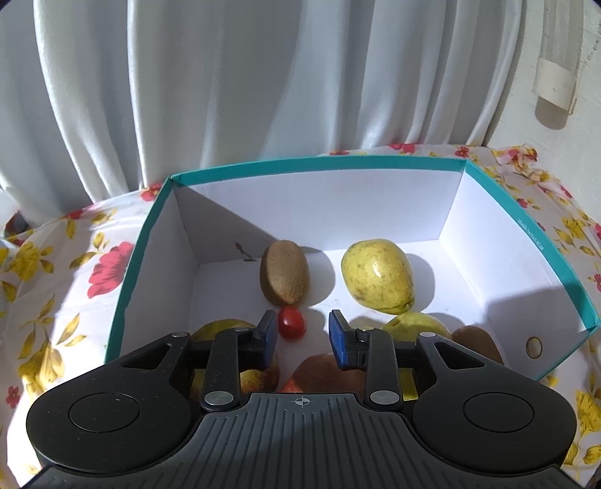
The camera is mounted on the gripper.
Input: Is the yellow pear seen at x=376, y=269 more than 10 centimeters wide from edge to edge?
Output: no
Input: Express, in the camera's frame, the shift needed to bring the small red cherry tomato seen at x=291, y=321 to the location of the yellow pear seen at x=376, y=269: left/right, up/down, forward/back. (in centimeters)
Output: 6.5 centimeters right, 4.0 centimeters up, 0.1 centimeters forward
